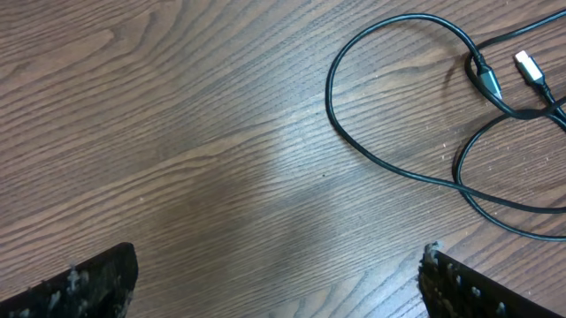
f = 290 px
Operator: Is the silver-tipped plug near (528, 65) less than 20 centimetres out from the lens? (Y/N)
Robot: N.
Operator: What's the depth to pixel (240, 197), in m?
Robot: 0.252 metres.
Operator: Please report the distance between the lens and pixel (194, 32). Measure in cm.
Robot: 24.5 centimetres.
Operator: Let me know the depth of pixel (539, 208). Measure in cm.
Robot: 26.2 centimetres.
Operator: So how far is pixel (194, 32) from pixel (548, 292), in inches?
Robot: 15.8 inches.
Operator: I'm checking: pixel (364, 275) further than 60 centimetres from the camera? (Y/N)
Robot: N.
